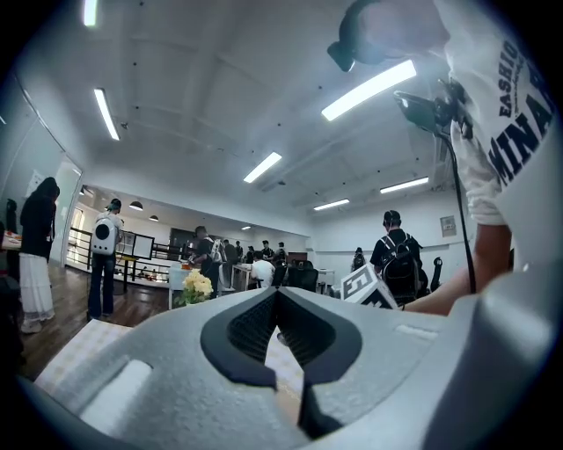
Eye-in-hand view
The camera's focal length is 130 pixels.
Q: Find the real distance, not the image one, between pixel <179, 246> and pixel <237, 163>. In centimeters, please. Roughly is fine. Leave out the unit.
A: 412
Q: Figure out whether pixel <178, 285> or pixel <239, 160> is nearer the camera.
A: pixel <178, 285>
Q: How far is pixel <308, 122> from me, looking through this camera, in centimeters? Roughly is fine. Leave out the unit.
A: 202
Q: If I'm looking through this camera, how far away is pixel <179, 246>, in centimeters? Roughly is fine. Leave out the unit.
A: 460
Q: what's the real distance pixel <178, 285> to pixel <308, 122>
In centimeters, please. Roughly is fine. Leave out the unit.
A: 360
